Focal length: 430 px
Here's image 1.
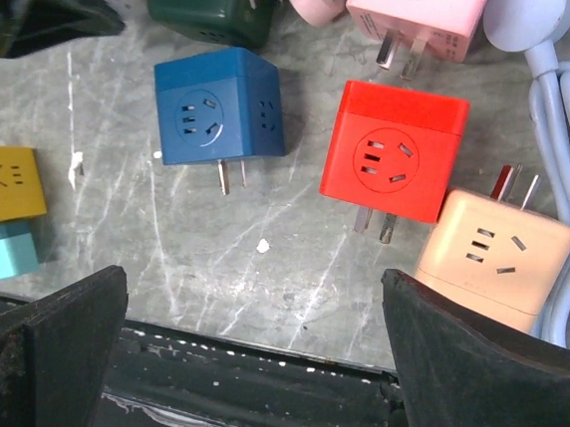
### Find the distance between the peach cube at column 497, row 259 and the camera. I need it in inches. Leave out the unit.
8.1

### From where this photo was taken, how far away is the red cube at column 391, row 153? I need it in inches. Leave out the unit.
8.2

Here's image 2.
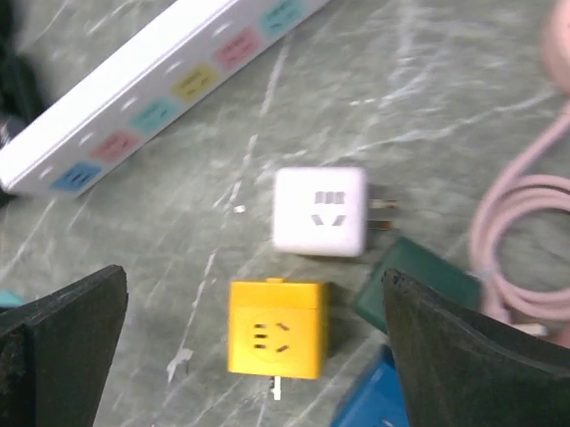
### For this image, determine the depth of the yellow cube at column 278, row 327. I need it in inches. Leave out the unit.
10.6

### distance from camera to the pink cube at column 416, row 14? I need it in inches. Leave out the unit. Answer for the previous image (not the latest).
7.8

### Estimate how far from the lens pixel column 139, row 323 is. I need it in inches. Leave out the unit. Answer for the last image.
14.0

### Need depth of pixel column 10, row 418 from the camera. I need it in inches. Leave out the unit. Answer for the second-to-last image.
3.1

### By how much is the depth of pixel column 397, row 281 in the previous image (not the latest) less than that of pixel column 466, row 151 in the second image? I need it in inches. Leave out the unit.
7.1

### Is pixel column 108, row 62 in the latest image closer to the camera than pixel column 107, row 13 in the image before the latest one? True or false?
False.

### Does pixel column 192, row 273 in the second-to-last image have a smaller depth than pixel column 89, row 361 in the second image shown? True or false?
False.

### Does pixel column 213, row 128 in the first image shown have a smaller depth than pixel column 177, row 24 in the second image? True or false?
True.

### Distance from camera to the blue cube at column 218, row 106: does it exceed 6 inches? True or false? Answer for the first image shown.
True.

